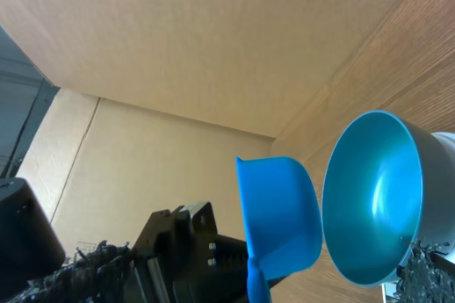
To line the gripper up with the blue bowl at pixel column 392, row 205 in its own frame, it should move 5 inches to the right and 5 inches down.
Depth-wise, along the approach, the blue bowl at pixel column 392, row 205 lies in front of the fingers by 8 inches.
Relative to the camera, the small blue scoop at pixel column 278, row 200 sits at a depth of 6 inches.
